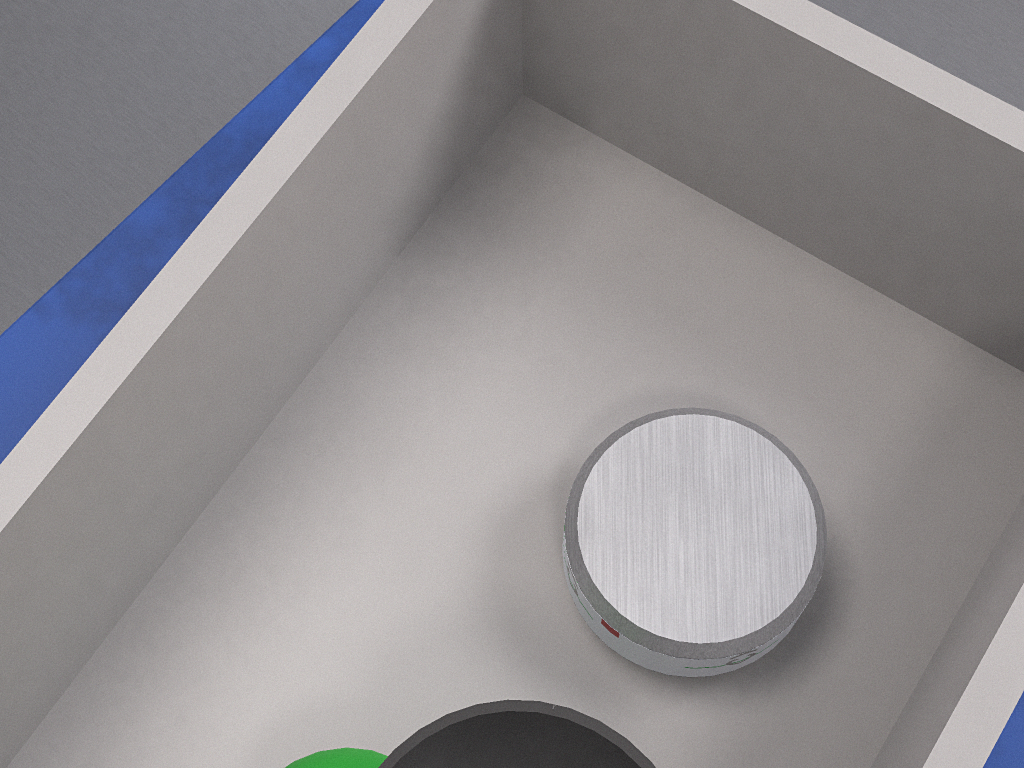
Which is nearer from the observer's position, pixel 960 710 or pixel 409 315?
pixel 960 710

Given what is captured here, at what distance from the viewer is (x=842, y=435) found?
55.5cm

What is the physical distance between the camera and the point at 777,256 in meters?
0.583

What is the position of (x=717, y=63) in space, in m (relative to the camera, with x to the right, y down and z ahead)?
(0.068, -0.105, 0.518)

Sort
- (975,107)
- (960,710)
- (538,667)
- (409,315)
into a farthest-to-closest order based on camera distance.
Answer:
1. (409,315)
2. (538,667)
3. (975,107)
4. (960,710)

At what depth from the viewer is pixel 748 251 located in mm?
584

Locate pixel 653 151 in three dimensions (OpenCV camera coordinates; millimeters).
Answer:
(53, -87, 588)

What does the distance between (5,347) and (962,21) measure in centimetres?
132.0

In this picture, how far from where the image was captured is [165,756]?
51.3 centimetres

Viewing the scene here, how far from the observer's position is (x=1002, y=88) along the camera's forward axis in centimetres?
162.4

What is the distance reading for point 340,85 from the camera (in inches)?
18.70

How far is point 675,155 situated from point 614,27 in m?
0.064

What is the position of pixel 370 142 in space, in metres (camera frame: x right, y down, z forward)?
(-0.045, -0.077, 0.503)

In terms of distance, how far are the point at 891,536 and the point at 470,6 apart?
22.9 cm

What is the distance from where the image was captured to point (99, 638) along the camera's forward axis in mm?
524

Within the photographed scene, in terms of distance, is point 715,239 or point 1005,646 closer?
point 1005,646

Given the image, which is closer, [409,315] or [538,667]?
[538,667]

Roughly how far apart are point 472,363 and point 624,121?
0.107m

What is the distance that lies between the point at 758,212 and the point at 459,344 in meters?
0.121

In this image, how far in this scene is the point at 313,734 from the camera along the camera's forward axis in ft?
1.693

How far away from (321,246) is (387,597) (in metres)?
0.121

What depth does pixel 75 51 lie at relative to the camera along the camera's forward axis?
165.0 centimetres

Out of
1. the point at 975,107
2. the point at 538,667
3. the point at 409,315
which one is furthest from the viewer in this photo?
the point at 409,315
